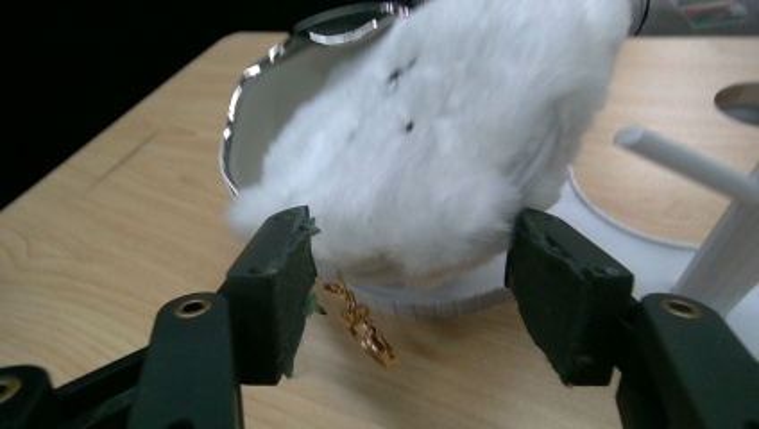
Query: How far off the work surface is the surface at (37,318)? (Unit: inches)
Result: 0.0 in.
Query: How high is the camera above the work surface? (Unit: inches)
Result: 7.4 in.
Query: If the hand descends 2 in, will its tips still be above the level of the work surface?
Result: Yes.
